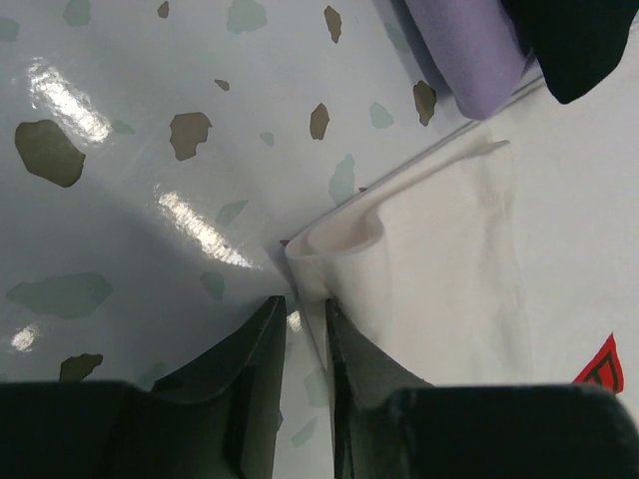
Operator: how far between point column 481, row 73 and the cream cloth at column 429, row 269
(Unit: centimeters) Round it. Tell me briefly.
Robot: Around 9 centimeters.
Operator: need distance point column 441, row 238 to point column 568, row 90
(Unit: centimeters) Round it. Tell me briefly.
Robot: roughly 9 centimeters
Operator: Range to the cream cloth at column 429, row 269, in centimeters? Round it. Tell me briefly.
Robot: Somewhere near 19 centimeters.
